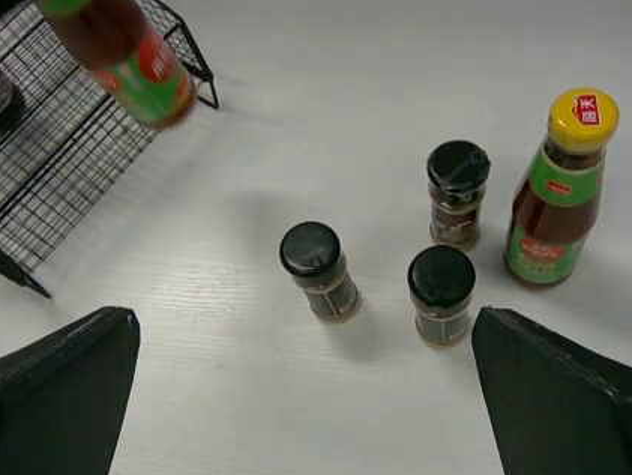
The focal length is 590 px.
In camera coordinates, the black cap @ x=439, y=272 has a depth of 36.4 cm.
For the black cap @ x=439, y=272, the width is 4.0 cm.
The breadth of the short dark black-capped jar @ x=312, y=257 is about 3.6 cm.
Straight-line distance, the short dark black-capped jar @ x=312, y=257 to the black cap @ x=439, y=272: 8.0 cm.
The yellow-capped bottle @ x=559, y=193 lies at roughly 33.6 cm from the camera.
